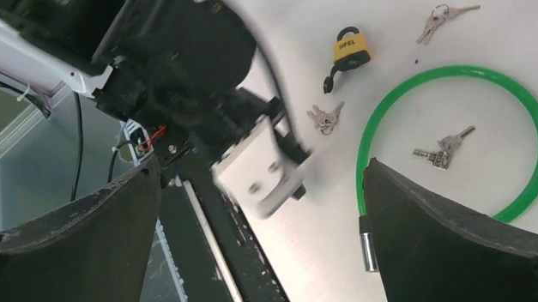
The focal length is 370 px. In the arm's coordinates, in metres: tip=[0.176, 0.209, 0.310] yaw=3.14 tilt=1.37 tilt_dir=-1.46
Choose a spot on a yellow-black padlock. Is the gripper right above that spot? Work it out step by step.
Yellow-black padlock: at (350, 51)
Spot straight below the gripper: (402, 247)
Offset right in the image ≈ -0.023 m
Offset up in the image ≈ 0.248 m
Image right, in the arm's axes = (cos(yaw), sin(yaw)) = (cos(3.14), sin(3.14)) = (-1.000, 0.002)
Image up, in the arm's axes = (-sin(yaw), cos(yaw)) = (-0.002, -1.000)
Move = offset right × image right + offset up × image up = -0.023 × (-1.000, 0.002) + 0.248 × (-0.002, -1.000) = (0.023, -0.248) m
New position = tip + move = (0.176, 0.209) + (0.023, -0.248) = (0.199, -0.039) m
Length of the move = √(0.023² + (-0.248)²) = 0.249 m
Lined up (within 0.02 m)? 0.249 ≥ 0.02, so no
